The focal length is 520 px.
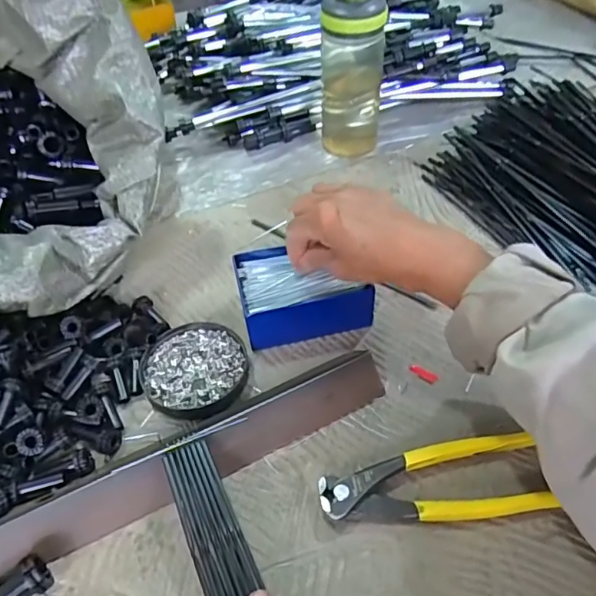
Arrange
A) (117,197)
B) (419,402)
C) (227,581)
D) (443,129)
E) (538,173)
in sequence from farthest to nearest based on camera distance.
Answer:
(443,129)
(538,173)
(117,197)
(419,402)
(227,581)

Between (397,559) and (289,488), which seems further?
(289,488)

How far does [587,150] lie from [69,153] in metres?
0.534

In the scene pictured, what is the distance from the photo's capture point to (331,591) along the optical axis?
0.315m

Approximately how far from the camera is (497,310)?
0.309m

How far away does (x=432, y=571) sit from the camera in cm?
32.2

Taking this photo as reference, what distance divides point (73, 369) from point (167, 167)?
12.74 inches

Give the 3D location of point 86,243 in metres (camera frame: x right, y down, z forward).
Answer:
(-0.175, -0.045, 0.434)

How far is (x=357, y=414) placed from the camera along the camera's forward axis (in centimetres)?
39.8

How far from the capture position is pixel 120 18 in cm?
43.9

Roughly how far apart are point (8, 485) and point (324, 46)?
524 mm

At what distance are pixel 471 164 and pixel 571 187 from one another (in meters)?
0.106

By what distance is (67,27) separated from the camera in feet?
1.467

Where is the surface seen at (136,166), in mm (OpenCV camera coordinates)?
(-138, -113, 449)

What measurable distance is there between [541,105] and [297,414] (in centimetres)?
49.2

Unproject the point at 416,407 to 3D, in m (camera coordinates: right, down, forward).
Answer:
(0.091, 0.084, 0.401)

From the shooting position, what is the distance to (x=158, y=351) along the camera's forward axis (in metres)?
0.437

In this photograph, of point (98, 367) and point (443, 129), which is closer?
point (98, 367)

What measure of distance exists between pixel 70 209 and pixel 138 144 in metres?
0.100

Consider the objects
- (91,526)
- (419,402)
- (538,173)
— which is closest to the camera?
(91,526)

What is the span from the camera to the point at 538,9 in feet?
3.248

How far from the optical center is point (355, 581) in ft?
1.045

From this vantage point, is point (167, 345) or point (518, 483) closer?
point (518, 483)
